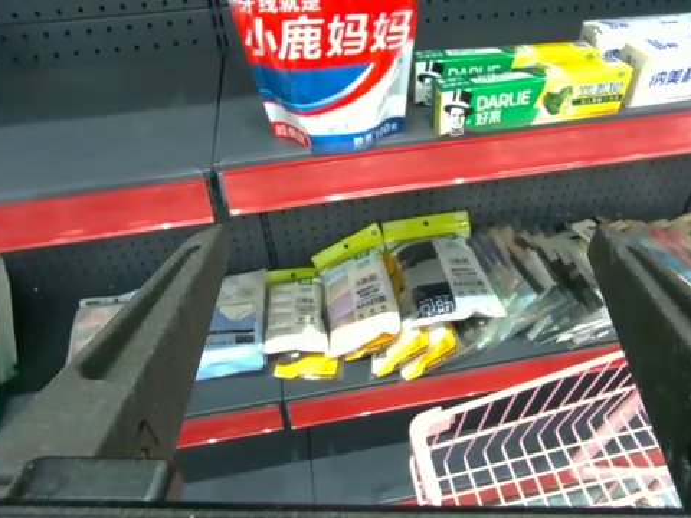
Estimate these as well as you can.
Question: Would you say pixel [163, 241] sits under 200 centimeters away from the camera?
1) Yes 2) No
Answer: 1) Yes

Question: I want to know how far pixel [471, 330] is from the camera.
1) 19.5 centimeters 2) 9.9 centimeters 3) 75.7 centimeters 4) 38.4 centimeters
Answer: 3) 75.7 centimeters

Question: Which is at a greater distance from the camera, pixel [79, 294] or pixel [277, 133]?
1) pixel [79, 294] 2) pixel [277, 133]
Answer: 1) pixel [79, 294]

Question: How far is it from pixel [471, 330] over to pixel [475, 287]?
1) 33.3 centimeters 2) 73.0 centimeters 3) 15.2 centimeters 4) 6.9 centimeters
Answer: 4) 6.9 centimeters

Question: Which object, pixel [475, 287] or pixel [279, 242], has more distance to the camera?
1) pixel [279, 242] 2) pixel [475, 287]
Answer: 1) pixel [279, 242]

